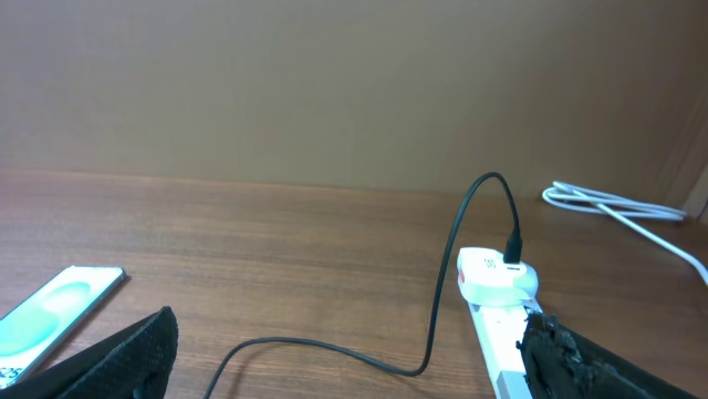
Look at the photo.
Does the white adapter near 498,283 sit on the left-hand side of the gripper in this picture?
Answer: no
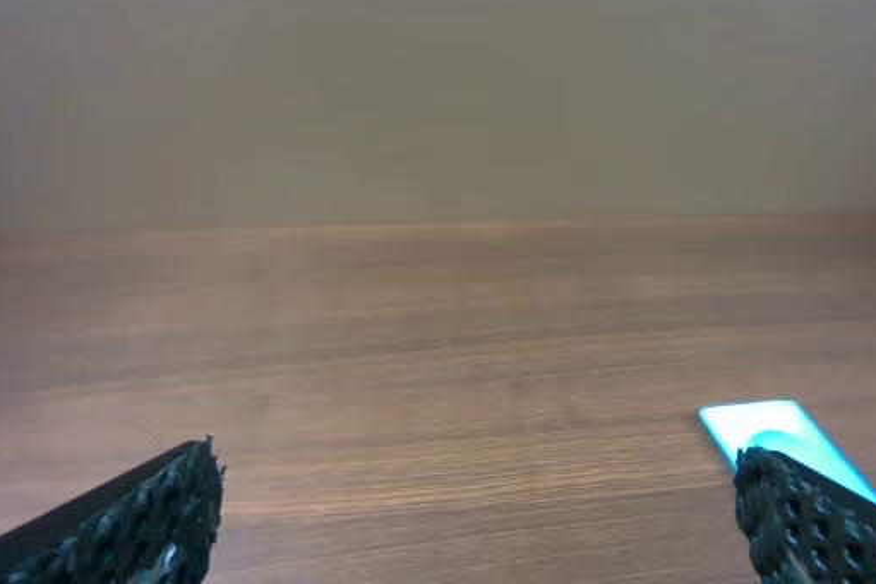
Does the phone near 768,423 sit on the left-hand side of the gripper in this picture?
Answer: no
